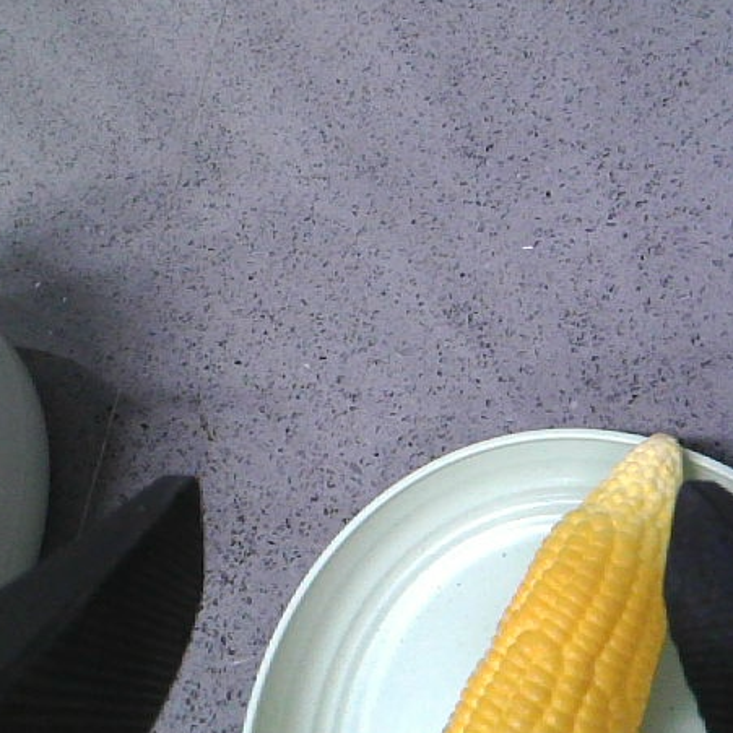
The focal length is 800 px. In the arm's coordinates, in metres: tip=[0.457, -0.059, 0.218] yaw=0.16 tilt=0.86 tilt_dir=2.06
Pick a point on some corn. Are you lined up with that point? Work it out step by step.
Corn: at (563, 678)
Going straight down, the gripper lands at: (579, 616)
Error right in the image ≈ -0.004 m
Error up in the image ≈ -0.014 m
Image right, in the arm's axes = (cos(yaw), sin(yaw)) = (cos(0.16), sin(0.16)) = (0.987, 0.159)
Image up, in the arm's axes = (-sin(yaw), cos(yaw)) = (-0.159, 0.987)
Move = error right × image right + error up × image up = -0.004 × (0.987, 0.159) + (-0.014) × (-0.159, 0.987) = (-0.002, -0.014) m
Goal = tip + move = (0.457, -0.059) + (-0.002, -0.014) = (0.455, -0.073) m
Distance to move = √((-0.002)² + (-0.014)²) = 0.014 m
Lined up (within 0.02 m)? 0.014 < 0.02, so yes
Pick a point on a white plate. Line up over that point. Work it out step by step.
White plate: at (382, 634)
Going straight down, the gripper lands at: (579, 616)
Error right in the image ≈ -0.073 m
Error up in the image ≈ 0.001 m
Image right, in the arm's axes = (cos(yaw), sin(yaw)) = (cos(0.16), sin(0.16)) = (0.987, 0.159)
Image up, in the arm's axes = (-sin(yaw), cos(yaw)) = (-0.159, 0.987)
Move = error right × image right + error up × image up = -0.073 × (0.987, 0.159) + 0.001 × (-0.159, 0.987) = (-0.072, -0.011) m
Goal = tip + move = (0.457, -0.059) + (-0.072, -0.011) = (0.385, -0.070) m
Distance to move = √((-0.072)² + (-0.011)²) = 0.073 m
Lined up to begin with (within 0.02 m)? 0.073 ≥ 0.02, so no
